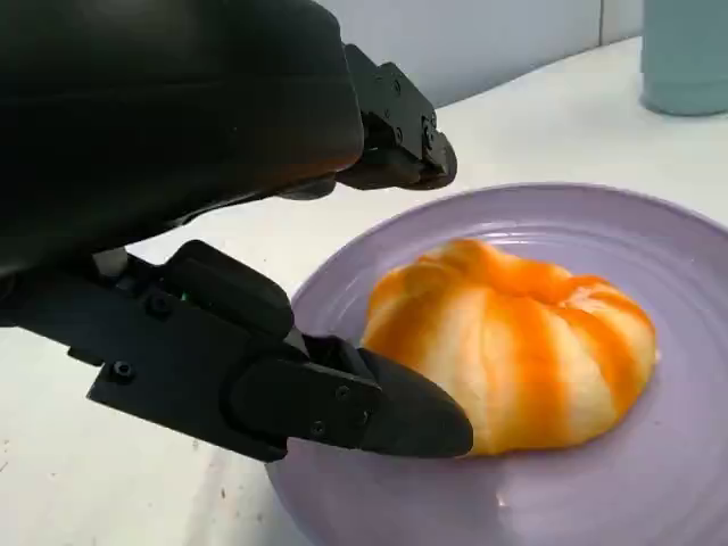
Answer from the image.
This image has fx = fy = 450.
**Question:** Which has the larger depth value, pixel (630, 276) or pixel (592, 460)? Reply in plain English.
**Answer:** The more distant is pixel (630, 276).

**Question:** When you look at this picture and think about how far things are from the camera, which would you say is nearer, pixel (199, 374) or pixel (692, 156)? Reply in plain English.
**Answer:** Should be pixel (199, 374).

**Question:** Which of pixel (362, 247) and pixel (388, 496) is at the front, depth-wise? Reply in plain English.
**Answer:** Going with pixel (388, 496).

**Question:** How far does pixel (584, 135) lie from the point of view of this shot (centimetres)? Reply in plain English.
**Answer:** That's 30.7 cm.

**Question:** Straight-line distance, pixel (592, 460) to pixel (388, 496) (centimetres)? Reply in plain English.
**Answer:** I'd say 7.0 cm.

